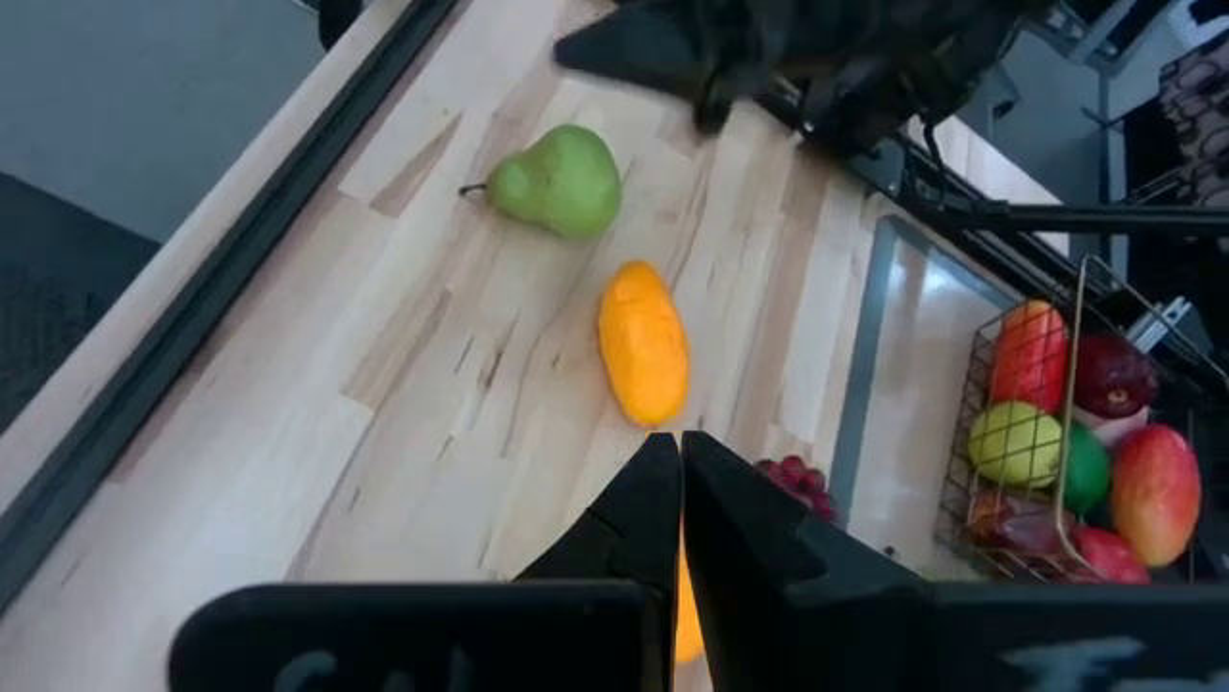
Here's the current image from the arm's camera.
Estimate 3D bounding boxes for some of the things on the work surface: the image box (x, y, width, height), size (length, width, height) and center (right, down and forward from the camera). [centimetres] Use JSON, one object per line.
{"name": "green pear", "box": [461, 125, 161, 113], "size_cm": [8.5, 6.2, 6.2], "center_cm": [-4.2, -10.6, 42.6]}

